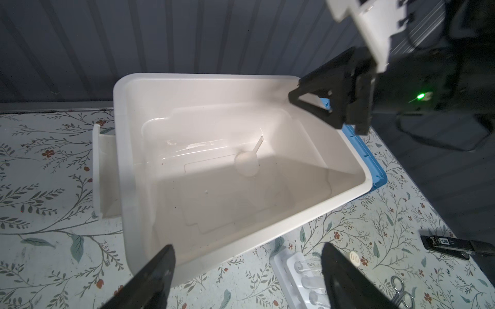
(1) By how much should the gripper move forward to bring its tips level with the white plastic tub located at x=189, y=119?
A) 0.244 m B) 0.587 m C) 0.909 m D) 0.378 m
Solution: A
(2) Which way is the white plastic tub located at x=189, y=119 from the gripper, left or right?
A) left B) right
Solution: A
